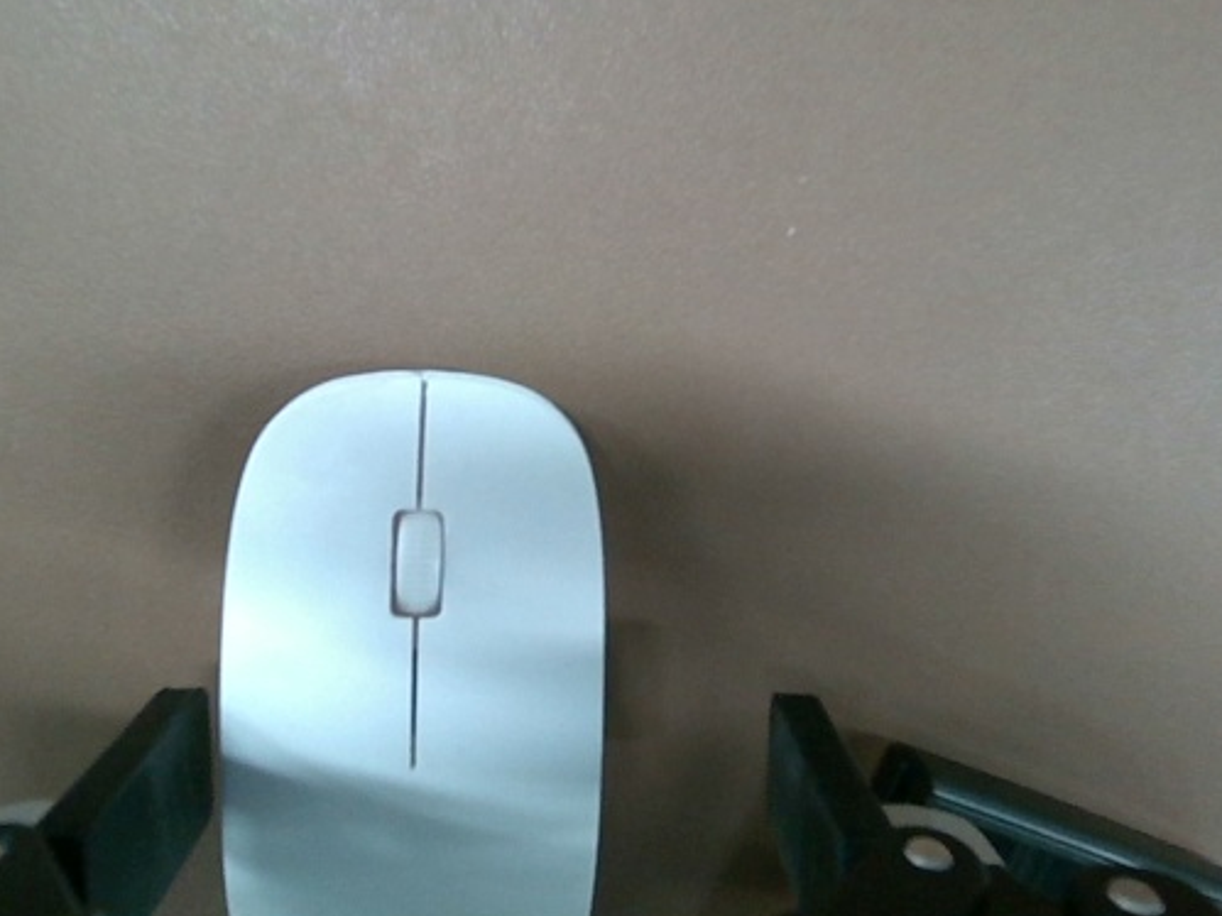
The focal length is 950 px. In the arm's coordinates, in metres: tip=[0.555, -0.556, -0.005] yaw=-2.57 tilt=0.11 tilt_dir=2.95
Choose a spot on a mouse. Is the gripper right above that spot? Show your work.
Mouse: at (415, 652)
Where the gripper would land: (491, 714)
Offset right in the image ≈ -0.011 m
Offset up in the image ≈ 0.021 m
Image right, in the arm's axes = (cos(yaw), sin(yaw)) = (cos(-2.57), sin(-2.57)) = (-0.841, -0.541)
Image up, in the arm's axes = (-sin(yaw), cos(yaw)) = (0.541, -0.841)
Move = offset right · image right + offset up · image up = -0.011 · (-0.841, -0.541) + 0.021 · (0.541, -0.841) = (0.021, -0.012) m
Target = tip + move = (0.555, -0.556) + (0.021, -0.012) = (0.576, -0.568) m
Distance to move = √(0.021² + (-0.012)²) = 0.024 m
Lined up (within 0.02 m)? 0.024 ≥ 0.02, so no
